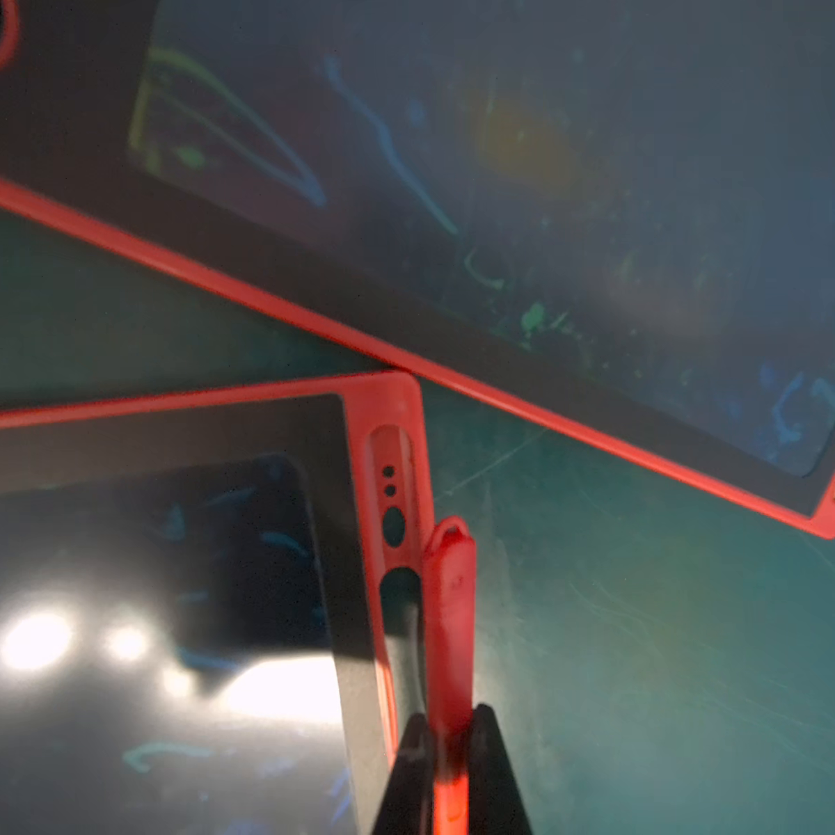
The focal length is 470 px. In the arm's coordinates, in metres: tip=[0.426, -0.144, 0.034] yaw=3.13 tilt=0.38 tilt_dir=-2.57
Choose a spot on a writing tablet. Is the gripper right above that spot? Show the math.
Writing tablet: pixel (74, 578)
Where the gripper would land: (424, 667)
Error right in the image ≈ -0.063 m
Error up in the image ≈ 0.032 m
Image right, in the arm's axes = (cos(yaw), sin(yaw)) = (cos(3.13), sin(3.13)) = (-1.000, 0.012)
Image up, in the arm's axes = (-sin(yaw), cos(yaw)) = (-0.012, -1.000)
Move = error right · image right + error up · image up = -0.063 · (-1.000, 0.012) + 0.032 · (-0.012, -1.000) = (0.063, -0.033) m
Goal = tip + move = (0.426, -0.144) + (0.063, -0.033) = (0.489, -0.177) m
Length of the move = √(0.063² + (-0.033)²) = 0.071 m
Lined up (within 0.02 m)? 0.071 ≥ 0.02, so no
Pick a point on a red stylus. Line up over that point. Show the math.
Red stylus: pixel (450, 614)
Where the gripper would land: (424, 667)
Error right in the image ≈ -0.002 m
Error up in the image ≈ 0.029 m
Image right, in the arm's axes = (cos(yaw), sin(yaw)) = (cos(3.13), sin(3.13)) = (-1.000, 0.012)
Image up, in the arm's axes = (-sin(yaw), cos(yaw)) = (-0.012, -1.000)
Move = error right · image right + error up · image up = -0.002 · (-1.000, 0.012) + 0.029 · (-0.012, -1.000) = (0.002, -0.029) m
Goal = tip + move = (0.426, -0.144) + (0.002, -0.029) = (0.428, -0.173) m
Length of the move = √(0.002² + (-0.029)²) = 0.029 m
Lined up already (within 0.02 m)? 0.029 ≥ 0.02, so no
